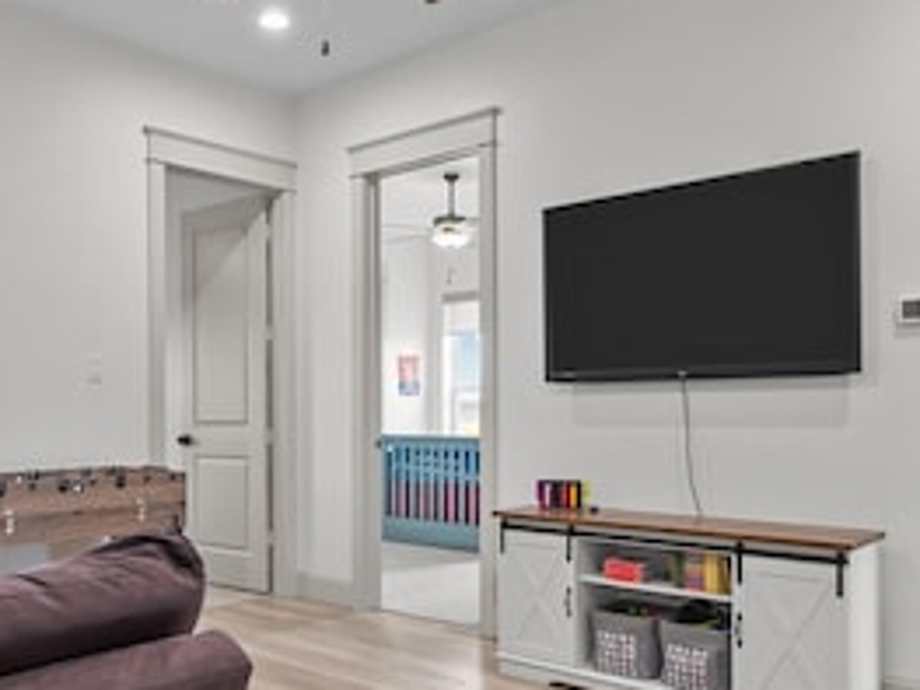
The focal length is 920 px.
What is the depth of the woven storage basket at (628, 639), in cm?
368.4
